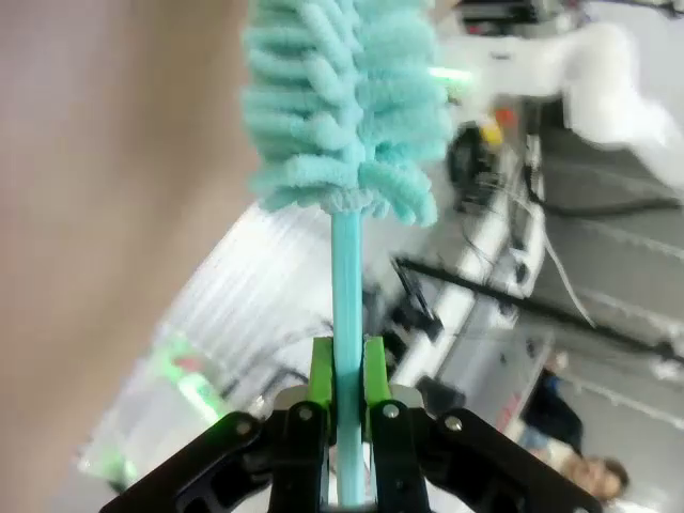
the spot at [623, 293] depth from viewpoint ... 223.1 cm
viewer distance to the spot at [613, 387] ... 198.7 cm
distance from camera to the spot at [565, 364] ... 225.6 cm
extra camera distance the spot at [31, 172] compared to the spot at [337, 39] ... 8.8 cm
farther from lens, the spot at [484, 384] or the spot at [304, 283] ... the spot at [484, 384]
